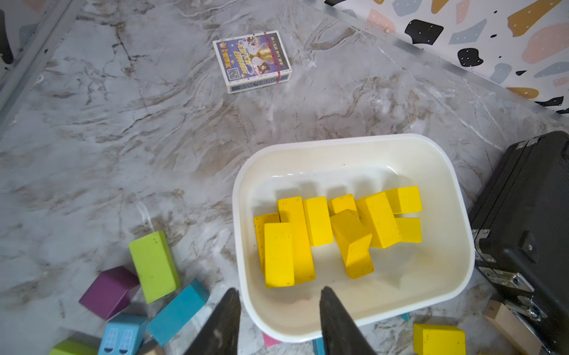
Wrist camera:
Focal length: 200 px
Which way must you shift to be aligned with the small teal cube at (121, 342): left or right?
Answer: I'd say left.
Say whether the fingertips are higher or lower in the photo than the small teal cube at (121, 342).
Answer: In the photo, the fingertips appear higher than the small teal cube at (121, 342).
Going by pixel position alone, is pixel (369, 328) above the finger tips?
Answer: No.
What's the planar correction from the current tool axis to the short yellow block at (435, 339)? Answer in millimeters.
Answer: Move 184 mm to the right and 172 mm down.
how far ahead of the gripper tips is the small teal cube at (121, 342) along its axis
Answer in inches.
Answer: Approximately 1.5 in.
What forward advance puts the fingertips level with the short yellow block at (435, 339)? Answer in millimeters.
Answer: 71 mm or so.
